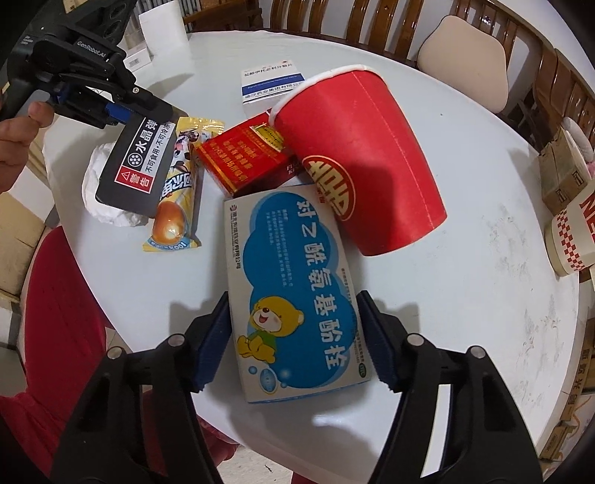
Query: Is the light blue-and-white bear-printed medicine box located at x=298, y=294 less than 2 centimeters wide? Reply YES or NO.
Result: NO
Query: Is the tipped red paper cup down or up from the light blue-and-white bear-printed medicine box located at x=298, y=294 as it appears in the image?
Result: up
